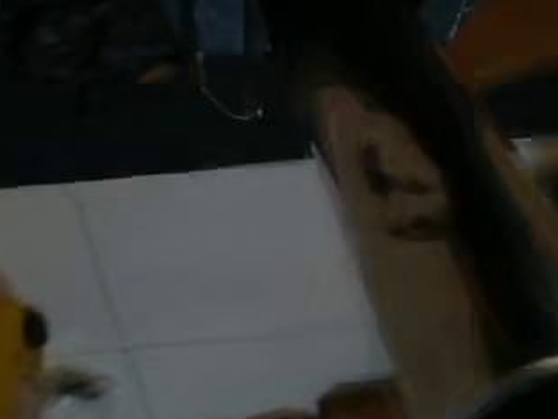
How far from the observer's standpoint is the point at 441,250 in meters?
0.060

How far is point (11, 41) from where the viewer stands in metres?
0.794

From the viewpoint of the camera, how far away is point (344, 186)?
0.064 m

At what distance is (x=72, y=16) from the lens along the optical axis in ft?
2.397

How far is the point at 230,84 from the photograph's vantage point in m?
0.078

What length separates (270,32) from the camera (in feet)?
0.246

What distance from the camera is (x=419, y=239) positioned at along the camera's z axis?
61 mm

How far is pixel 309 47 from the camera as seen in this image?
7.1cm

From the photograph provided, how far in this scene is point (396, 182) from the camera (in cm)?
6.2
